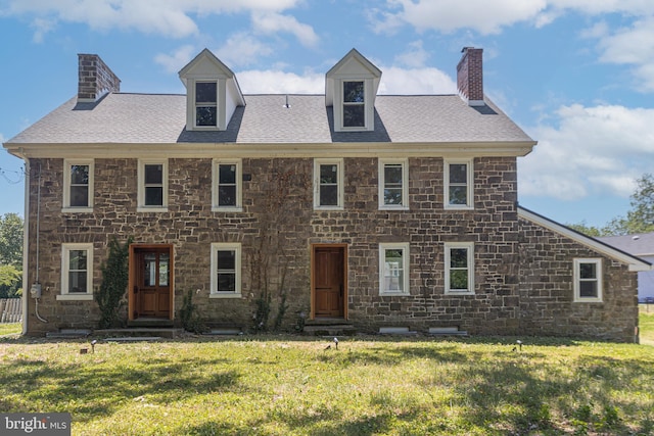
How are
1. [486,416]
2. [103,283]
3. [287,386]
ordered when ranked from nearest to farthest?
[486,416] → [287,386] → [103,283]

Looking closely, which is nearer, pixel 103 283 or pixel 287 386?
pixel 287 386

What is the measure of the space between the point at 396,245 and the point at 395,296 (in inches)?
57.6

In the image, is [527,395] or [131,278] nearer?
[527,395]

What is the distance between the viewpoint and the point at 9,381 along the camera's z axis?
7.68 metres

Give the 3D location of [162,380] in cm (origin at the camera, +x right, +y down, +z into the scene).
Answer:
(-259, 256, 770)

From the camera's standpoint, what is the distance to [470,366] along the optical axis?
8648mm

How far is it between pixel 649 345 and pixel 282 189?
37.7ft

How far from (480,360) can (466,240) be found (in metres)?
5.44

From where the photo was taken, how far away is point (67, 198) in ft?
46.1

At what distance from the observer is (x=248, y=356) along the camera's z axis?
9719 mm

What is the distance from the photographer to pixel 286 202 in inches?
555

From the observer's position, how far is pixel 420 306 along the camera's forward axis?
14.0 metres

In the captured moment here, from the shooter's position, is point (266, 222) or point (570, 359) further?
point (266, 222)

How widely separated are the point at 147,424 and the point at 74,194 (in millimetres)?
10536

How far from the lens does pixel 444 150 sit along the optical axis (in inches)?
556

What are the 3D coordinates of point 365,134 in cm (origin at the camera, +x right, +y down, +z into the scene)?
(115, -252, 1466)

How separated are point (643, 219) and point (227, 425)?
65481 millimetres

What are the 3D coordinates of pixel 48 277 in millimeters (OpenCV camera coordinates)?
(-7860, 1673, 13773)

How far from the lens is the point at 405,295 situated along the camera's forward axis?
551 inches

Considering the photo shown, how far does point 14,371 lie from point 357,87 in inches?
445

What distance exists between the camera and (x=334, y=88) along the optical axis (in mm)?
14875

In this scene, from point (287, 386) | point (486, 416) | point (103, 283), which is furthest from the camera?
point (103, 283)
